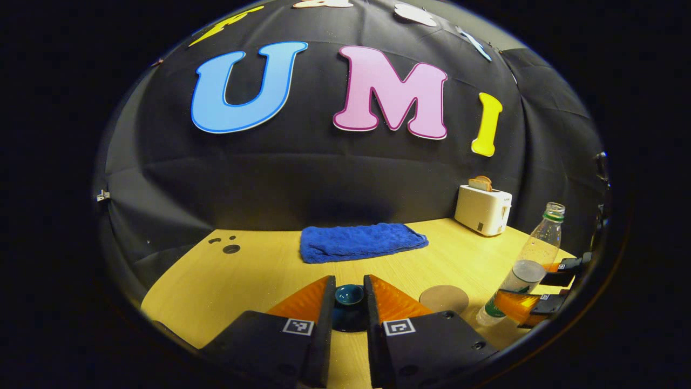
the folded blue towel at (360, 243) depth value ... 17.4 inches
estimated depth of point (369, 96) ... 14.6 inches
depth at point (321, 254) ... 15.6 inches
